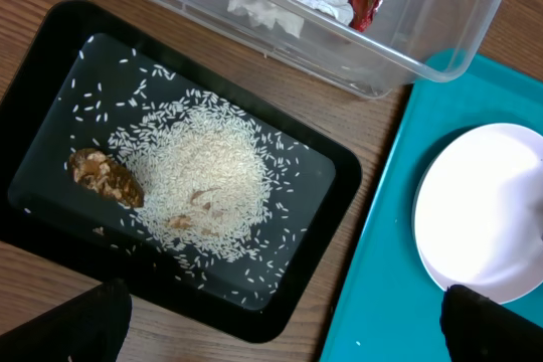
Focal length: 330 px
### my fingertips and the black tray located at [15, 166], less than 70 centimetres apart?
yes

